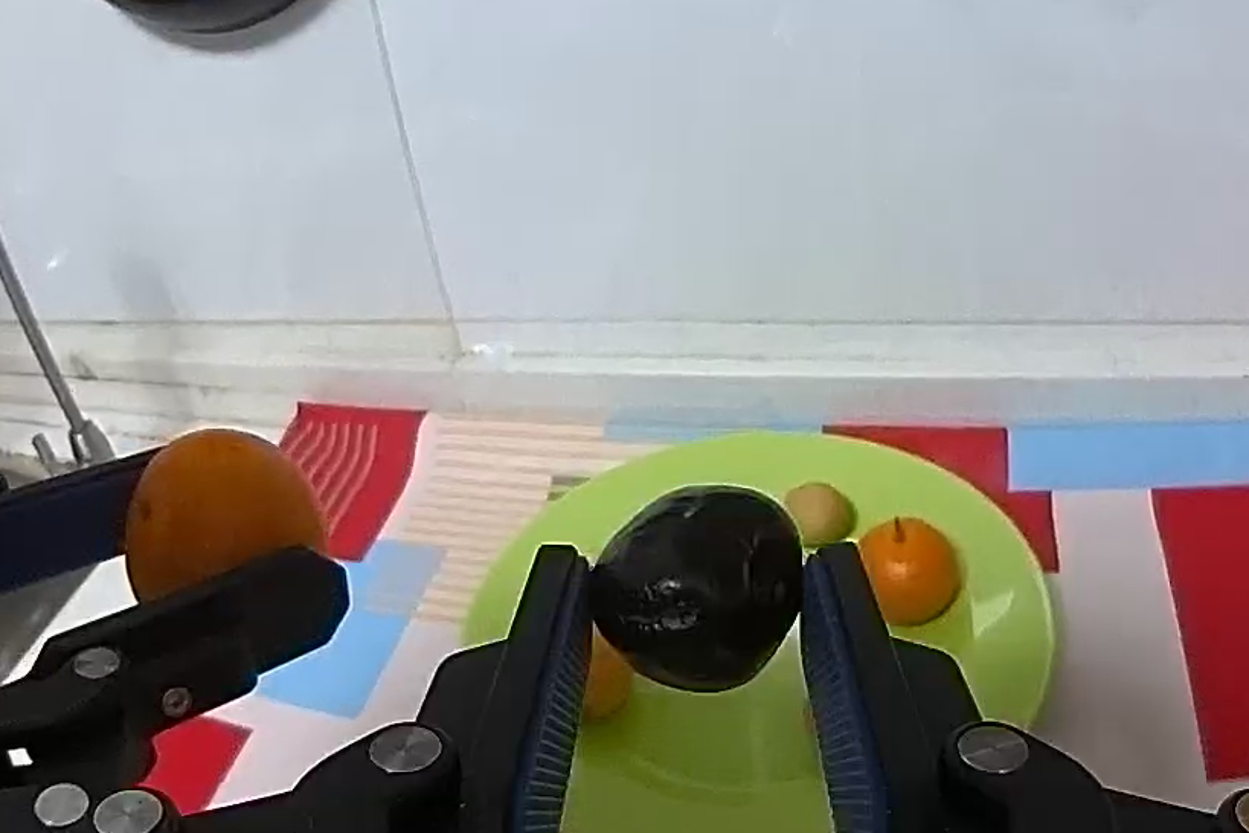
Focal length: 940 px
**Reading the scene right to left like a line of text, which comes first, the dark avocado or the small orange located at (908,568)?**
the small orange

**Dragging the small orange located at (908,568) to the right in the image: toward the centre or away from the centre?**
away from the centre

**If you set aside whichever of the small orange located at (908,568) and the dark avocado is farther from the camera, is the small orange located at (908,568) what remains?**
no

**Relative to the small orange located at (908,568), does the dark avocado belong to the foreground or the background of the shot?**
the foreground

